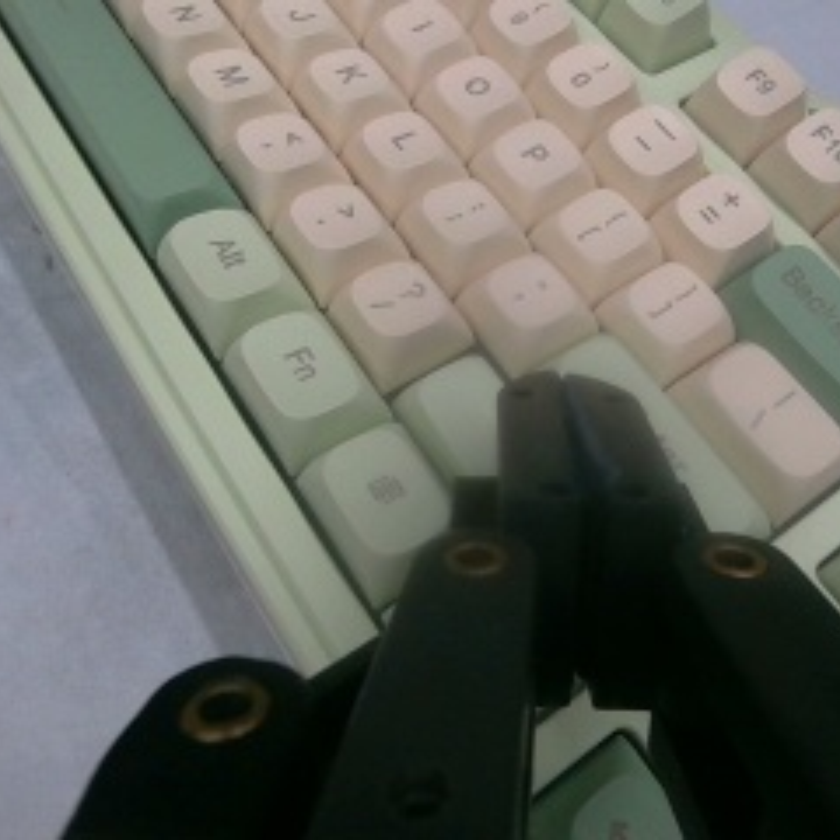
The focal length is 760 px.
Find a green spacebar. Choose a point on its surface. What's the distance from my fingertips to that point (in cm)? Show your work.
Where the fingertips would meet: pixel (559, 464), depth ≈ 11.2 cm
Green spacebar: pixel (159, 173), depth ≈ 12.6 cm
Ahead = object depth - fingertip depth = 12.6 - 11.2 = 1.4 cm
Right of the fingertips ≈ -6.5 cm
Down from the fingertips ≈ -4.7 cm
Total distance = √(ahead² + right² + down²) = √(1.4² + (-6.5)² + (-4.7)²) = 8.1 cm
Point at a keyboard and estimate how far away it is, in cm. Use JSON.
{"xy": [390, 201], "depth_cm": 13.1}
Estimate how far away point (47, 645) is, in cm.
11.5
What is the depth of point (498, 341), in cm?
12.0
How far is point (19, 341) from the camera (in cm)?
13.8
